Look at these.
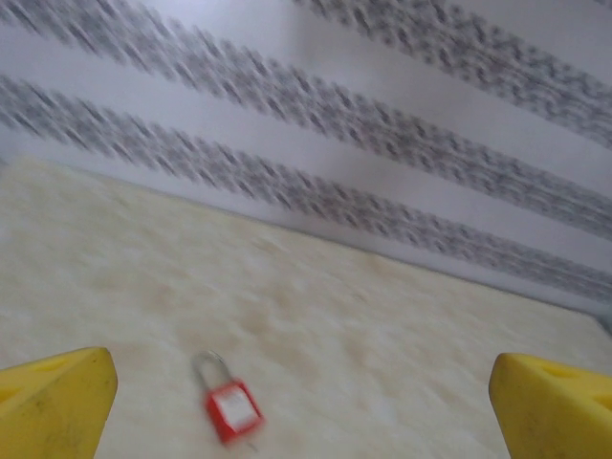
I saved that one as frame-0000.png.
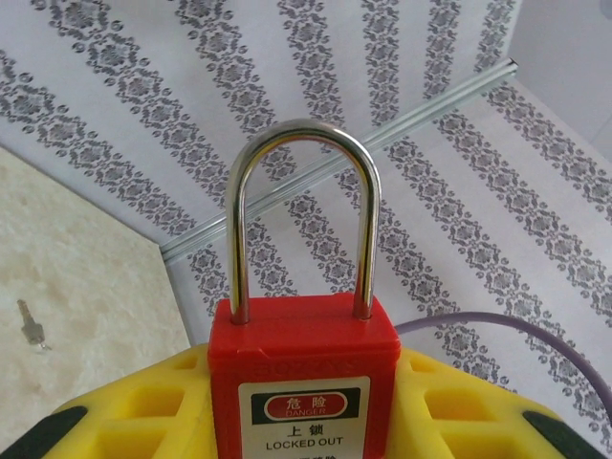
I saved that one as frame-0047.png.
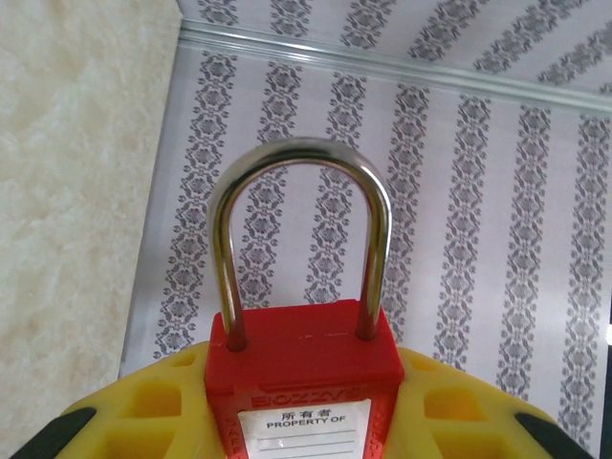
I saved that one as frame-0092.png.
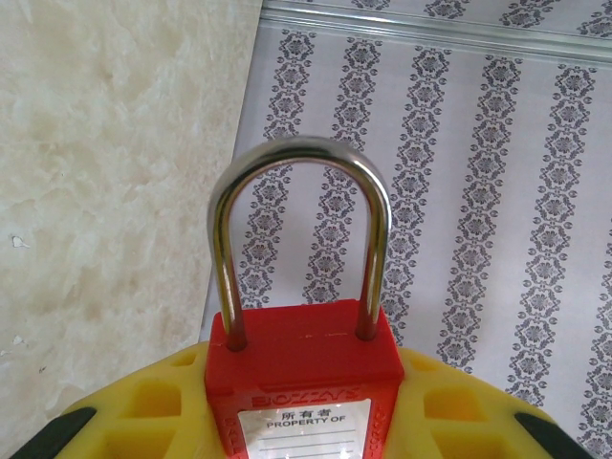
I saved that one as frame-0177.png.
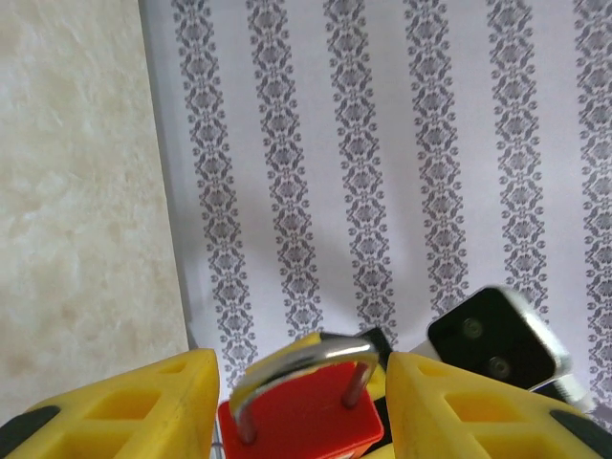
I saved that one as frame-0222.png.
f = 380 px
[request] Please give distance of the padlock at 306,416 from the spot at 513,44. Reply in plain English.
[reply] ~73.3 cm
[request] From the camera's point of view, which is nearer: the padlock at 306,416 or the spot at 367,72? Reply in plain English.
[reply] the padlock at 306,416
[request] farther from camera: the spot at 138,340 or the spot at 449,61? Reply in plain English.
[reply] The spot at 449,61 is further.
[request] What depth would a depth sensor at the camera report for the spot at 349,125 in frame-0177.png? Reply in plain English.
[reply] Roughly 74.1 cm from the viewpoint.
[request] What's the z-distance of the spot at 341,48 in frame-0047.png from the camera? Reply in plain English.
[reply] Depth: 65.7 cm.
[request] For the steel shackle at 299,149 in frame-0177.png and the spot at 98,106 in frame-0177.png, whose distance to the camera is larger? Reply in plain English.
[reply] The spot at 98,106 in frame-0177.png, I'd say.
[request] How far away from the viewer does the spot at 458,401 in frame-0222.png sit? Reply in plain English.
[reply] I'd estimate 7.1 cm.
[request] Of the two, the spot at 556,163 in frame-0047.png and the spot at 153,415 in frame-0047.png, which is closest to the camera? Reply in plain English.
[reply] The spot at 153,415 in frame-0047.png is nearer the lens.
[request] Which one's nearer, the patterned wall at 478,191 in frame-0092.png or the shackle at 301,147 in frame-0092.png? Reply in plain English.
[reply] Looks like the shackle.
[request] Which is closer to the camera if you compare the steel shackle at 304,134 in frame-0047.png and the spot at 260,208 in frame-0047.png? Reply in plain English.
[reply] The closer one is the steel shackle at 304,134 in frame-0047.png.
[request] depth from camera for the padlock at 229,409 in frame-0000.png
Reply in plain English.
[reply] Maybe 33.8 cm.
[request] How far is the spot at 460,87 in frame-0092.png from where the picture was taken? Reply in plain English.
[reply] Depth: 77.6 cm.
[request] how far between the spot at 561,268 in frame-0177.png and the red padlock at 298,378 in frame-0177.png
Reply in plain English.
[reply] I get 78.9 cm.
